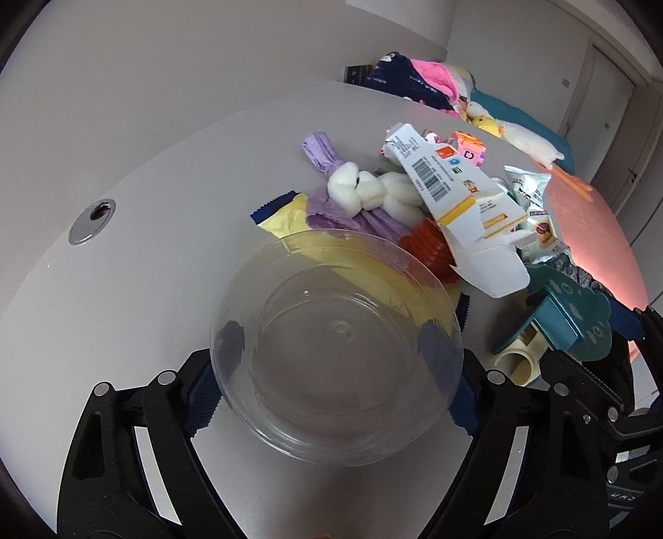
(1) In this picture, how far from the camera is pixel (490, 124)? A rough figure will do.
Solution: Roughly 46 inches from the viewpoint.
(2) In this picture, how far from the camera is pixel (177, 168)? A rough figure will do.
Solution: Roughly 9 inches from the viewpoint.
(3) In this picture, how far from the camera is pixel (472, 95)? A rough figure will do.
Solution: Roughly 56 inches from the viewpoint.
(4) In this picture, how far from the camera is pixel (380, 128)? A rough figure will do.
Solution: Roughly 13 inches from the viewpoint.
(5) In this picture, how far from the camera is pixel (228, 76)? A rough figure will do.
Solution: Roughly 10 inches from the viewpoint.
(6) In this picture, how far from the camera is pixel (197, 334)? A rough figure will do.
Solution: Roughly 5 inches from the viewpoint.
